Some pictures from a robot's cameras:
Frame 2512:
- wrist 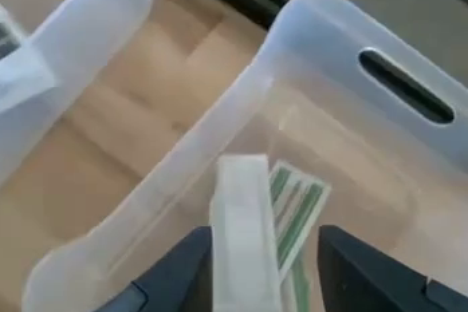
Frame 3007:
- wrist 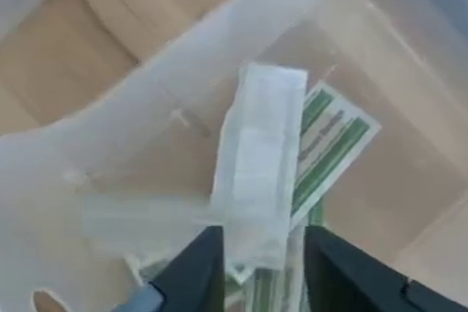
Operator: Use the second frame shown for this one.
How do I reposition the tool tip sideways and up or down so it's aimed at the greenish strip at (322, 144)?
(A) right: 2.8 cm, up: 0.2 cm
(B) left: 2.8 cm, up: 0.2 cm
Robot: (A) right: 2.8 cm, up: 0.2 cm
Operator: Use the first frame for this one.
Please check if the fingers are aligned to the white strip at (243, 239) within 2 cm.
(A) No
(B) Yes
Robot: (A) No
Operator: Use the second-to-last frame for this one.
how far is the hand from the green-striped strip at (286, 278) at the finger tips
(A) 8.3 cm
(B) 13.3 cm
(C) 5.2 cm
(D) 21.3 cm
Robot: (B) 13.3 cm
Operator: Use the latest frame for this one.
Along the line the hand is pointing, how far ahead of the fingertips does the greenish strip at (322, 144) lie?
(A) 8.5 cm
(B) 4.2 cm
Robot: (A) 8.5 cm
